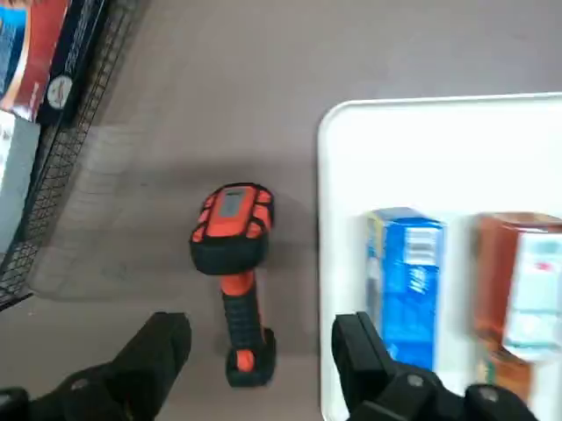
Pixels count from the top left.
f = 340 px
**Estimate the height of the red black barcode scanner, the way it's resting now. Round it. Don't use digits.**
Nine centimetres

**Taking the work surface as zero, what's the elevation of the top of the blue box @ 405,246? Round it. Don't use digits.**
Six centimetres

